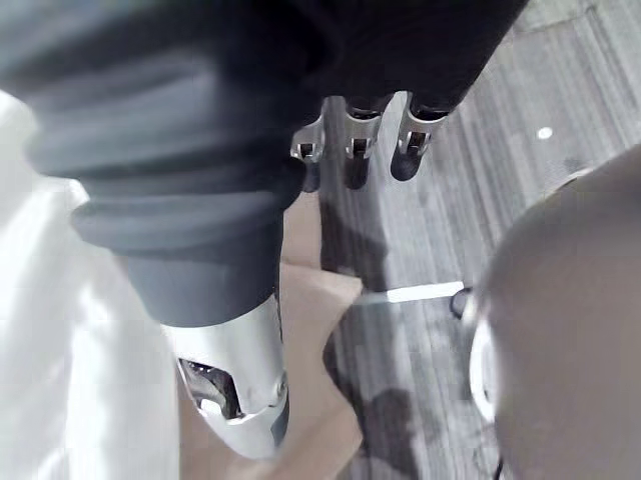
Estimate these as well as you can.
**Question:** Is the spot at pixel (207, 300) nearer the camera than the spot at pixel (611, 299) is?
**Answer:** Yes.

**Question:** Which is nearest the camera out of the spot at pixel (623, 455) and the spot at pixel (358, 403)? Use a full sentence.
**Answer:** Comparing the spot at pixel (623, 455) and the spot at pixel (358, 403), the smaller distance from the camera belongs to the spot at pixel (623, 455).

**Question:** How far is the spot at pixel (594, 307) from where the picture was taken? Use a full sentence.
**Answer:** The camera's distance to the spot at pixel (594, 307) comes out to 4.8 in.

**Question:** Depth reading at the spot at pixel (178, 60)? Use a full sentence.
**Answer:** The camera sees the spot at pixel (178, 60) at a depth of 1.7 in.

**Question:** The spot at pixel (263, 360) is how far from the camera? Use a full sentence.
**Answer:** Seen from the camera, the spot at pixel (263, 360) lies at a depth of 3.1 in.

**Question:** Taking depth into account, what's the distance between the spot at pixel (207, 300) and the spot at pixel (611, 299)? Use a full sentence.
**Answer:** The spot at pixel (611, 299) lies at a distance from the spot at pixel (207, 300) of about 5.8 in.

